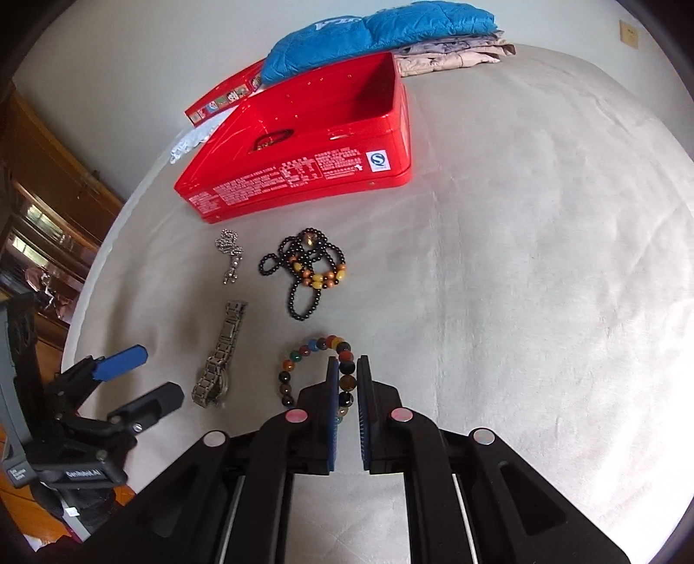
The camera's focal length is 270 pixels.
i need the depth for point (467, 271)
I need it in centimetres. 16.0cm
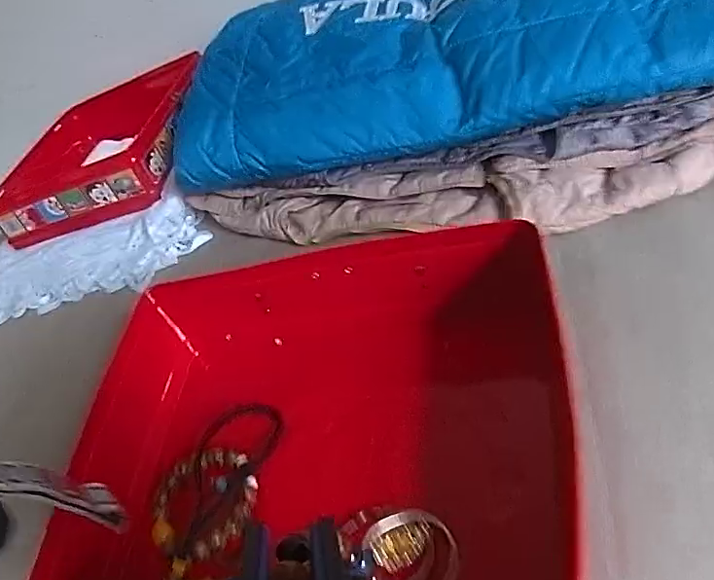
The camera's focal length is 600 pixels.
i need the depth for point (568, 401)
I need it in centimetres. 22.7cm
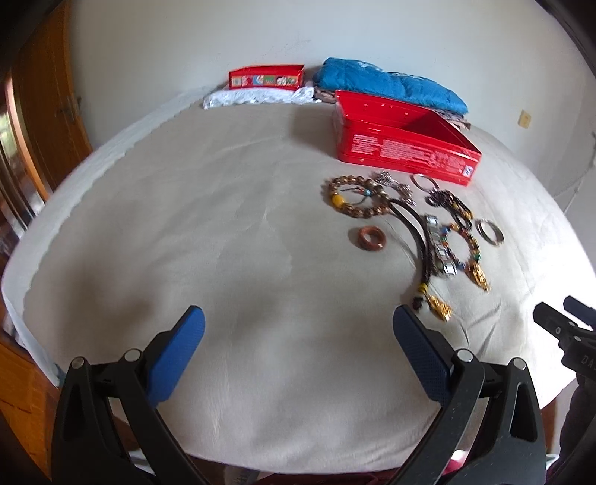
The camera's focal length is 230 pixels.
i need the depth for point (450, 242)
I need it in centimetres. 22.9cm
